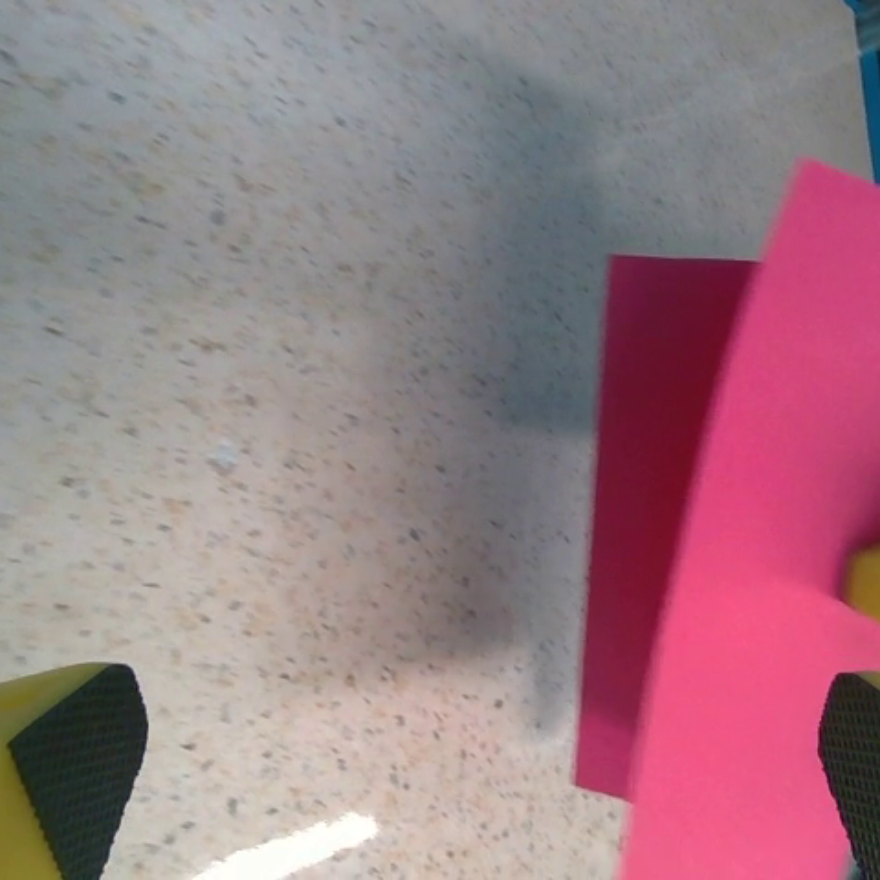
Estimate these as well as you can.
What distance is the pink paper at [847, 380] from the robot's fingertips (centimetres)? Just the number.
14.2
